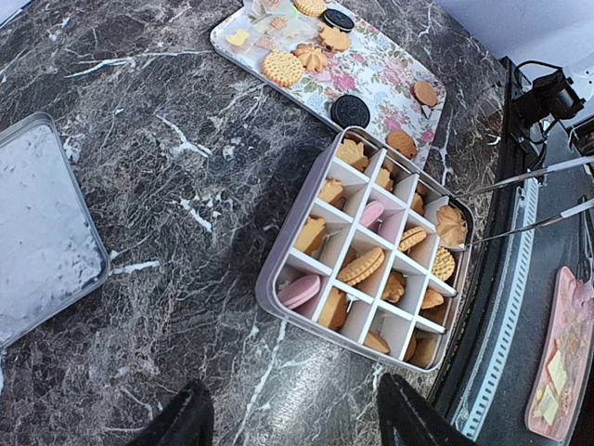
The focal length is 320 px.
Is it the spot at pixel (454, 366) or the spot at pixel (445, 19) that's closer to the camera? -> The spot at pixel (454, 366).
Find the real distance, not the image one, between the spot at pixel (454, 366) and the spot at pixel (492, 104). -> 46.9cm.
What's the distance from my viewpoint to the spot at pixel (456, 87)? -> 45.7cm.
Can you tell how far the spot at pixel (492, 104) is from the camera? -> 49.0cm.
How far is the spot at pixel (257, 56) from me, looking through this camera? -> 33.0cm.
What distance separates the spot at pixel (536, 82) from the camera? -> 42.2cm.
Measure how far the spot at pixel (257, 56) and the spot at pixel (456, 87) are from each other. -> 34.6cm.
Distance between the spot at pixel (445, 19) and the spot at pixel (536, 82) please -> 23.4cm.
